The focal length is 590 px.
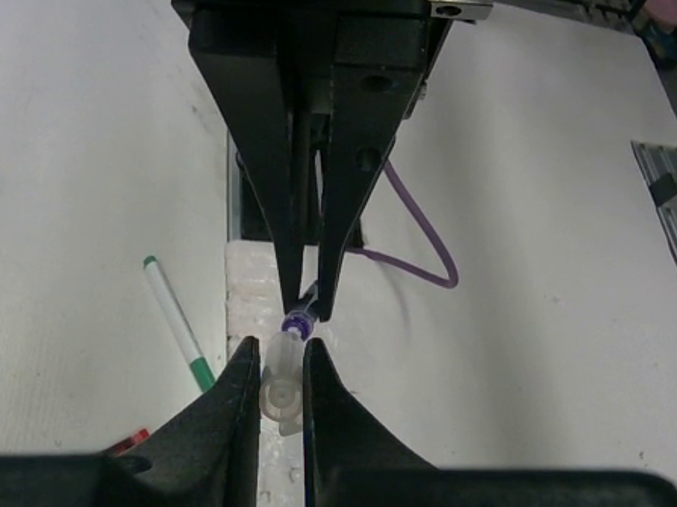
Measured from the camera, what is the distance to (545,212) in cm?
64.8

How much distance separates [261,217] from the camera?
51.9 cm

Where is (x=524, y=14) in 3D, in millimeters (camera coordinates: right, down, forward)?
(253, -326, 827)

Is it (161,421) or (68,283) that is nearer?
(161,421)

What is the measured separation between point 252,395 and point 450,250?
0.466 m

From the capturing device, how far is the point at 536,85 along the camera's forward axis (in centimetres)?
75.5

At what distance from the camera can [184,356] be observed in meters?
0.439

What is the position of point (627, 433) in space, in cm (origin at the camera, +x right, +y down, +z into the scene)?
(26.5, 16.5, 54.3)

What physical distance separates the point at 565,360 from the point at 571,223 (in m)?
0.169

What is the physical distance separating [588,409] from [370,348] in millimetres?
218

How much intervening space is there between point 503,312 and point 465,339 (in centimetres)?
5.8

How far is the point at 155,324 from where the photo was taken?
44.4 cm

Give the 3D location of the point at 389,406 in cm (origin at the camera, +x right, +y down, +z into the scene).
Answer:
(4.1, 12.2, 46.8)

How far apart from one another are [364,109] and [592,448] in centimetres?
47.5

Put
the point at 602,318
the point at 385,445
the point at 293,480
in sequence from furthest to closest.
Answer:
the point at 602,318, the point at 293,480, the point at 385,445

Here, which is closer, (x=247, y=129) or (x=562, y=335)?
(x=247, y=129)

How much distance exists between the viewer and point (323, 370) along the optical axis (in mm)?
120

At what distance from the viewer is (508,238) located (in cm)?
61.0

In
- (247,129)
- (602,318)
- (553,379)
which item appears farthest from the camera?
(602,318)

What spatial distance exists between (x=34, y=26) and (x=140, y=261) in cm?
26.6

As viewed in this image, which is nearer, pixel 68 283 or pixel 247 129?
pixel 247 129

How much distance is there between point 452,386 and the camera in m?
0.499

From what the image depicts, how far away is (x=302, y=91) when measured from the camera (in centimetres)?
17.2
